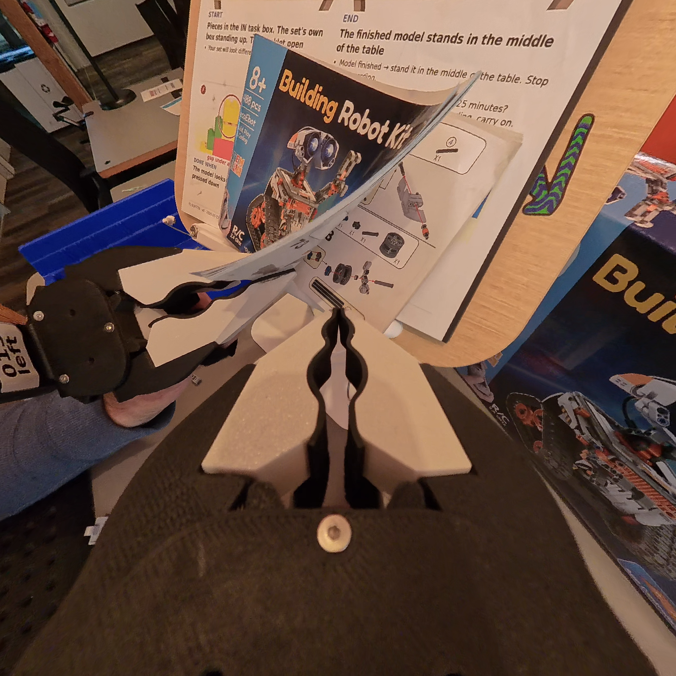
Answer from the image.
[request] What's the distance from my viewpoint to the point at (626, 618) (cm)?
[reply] 22.0
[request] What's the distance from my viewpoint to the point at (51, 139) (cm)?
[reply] 169.5
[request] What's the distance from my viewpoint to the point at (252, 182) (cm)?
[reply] 21.6
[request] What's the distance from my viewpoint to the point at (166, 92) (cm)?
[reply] 190.3
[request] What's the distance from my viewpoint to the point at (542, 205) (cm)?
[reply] 14.2
